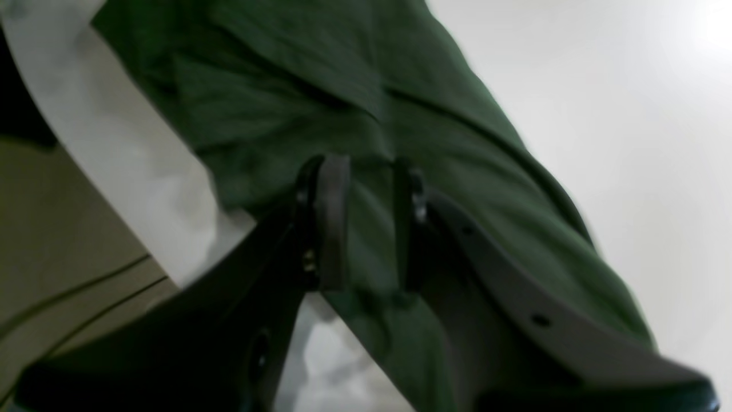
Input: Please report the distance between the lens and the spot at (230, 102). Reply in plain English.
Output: Around 21.7 centimetres.
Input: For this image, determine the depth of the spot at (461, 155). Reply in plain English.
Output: 21.8 centimetres.
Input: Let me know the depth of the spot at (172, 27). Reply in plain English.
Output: Roughly 21.9 centimetres.
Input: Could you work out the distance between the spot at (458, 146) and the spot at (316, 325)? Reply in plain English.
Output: 16.2 centimetres
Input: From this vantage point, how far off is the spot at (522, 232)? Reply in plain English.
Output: It's about 20.7 centimetres away.
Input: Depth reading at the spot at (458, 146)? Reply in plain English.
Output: The depth is 21.8 centimetres.
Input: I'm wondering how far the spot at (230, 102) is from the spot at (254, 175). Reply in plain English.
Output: Approximately 5.8 centimetres.
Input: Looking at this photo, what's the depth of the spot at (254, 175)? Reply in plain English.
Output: I'd say 20.4 centimetres.
